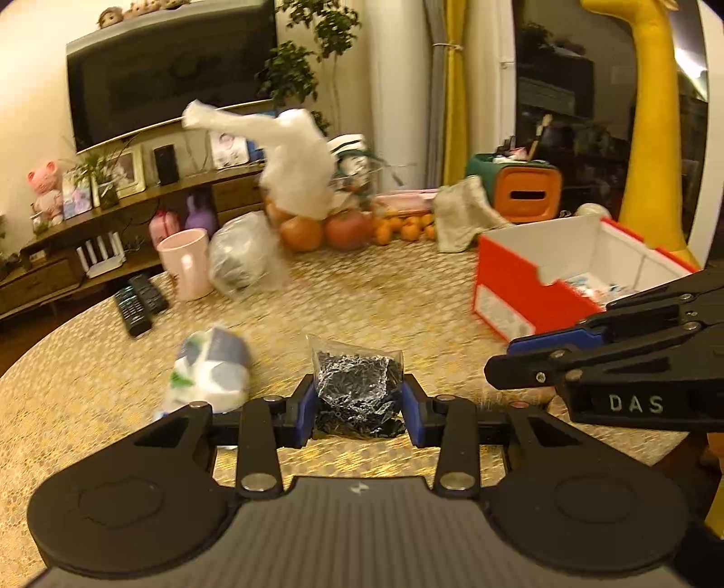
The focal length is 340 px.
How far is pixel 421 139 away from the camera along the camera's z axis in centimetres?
161.9

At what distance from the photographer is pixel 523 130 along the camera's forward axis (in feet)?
5.01

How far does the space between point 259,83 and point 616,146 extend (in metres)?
2.85

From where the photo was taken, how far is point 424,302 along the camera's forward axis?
45.1 centimetres

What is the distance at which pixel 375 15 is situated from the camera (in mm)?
1267

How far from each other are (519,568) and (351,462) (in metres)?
0.24

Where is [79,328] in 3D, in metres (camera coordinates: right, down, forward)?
(-0.487, 0.048, 0.441)

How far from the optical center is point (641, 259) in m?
0.38

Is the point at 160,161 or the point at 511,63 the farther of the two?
the point at 160,161

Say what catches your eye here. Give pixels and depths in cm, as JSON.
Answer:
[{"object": "blue-and-white pouch", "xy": [210, 368], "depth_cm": 28.1}, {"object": "orange bin", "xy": [525, 192], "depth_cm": 61.4}]

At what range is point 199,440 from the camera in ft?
0.24

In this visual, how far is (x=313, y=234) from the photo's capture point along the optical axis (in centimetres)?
58.1

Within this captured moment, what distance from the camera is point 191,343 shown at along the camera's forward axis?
29.6cm

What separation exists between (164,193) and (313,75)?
0.96 m

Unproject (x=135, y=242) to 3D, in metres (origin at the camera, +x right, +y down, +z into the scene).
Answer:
(-1.231, -0.323, 1.559)

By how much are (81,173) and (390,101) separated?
1722mm

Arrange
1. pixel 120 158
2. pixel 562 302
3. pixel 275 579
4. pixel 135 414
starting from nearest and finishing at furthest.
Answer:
pixel 275 579 → pixel 562 302 → pixel 135 414 → pixel 120 158

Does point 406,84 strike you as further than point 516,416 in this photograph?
Yes
